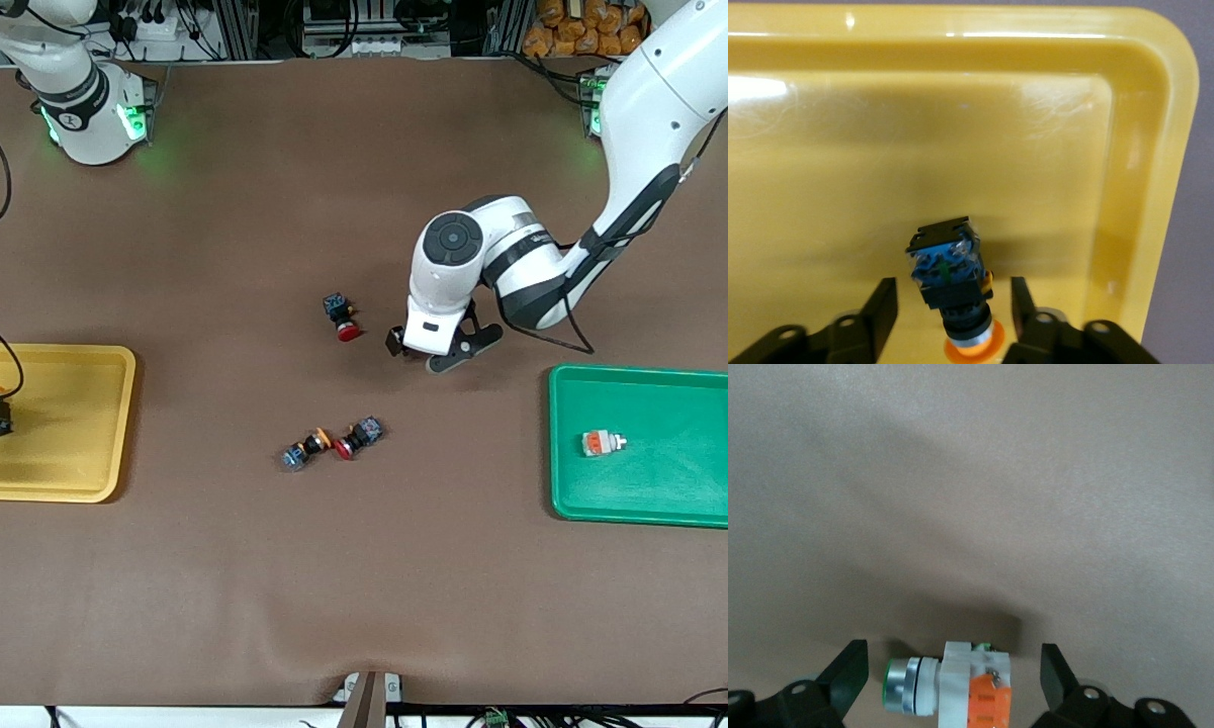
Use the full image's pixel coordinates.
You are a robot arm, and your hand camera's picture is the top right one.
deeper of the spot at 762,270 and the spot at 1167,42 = The spot at 762,270.
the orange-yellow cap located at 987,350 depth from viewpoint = 0.168 m.
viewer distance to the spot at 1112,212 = 0.163 m.
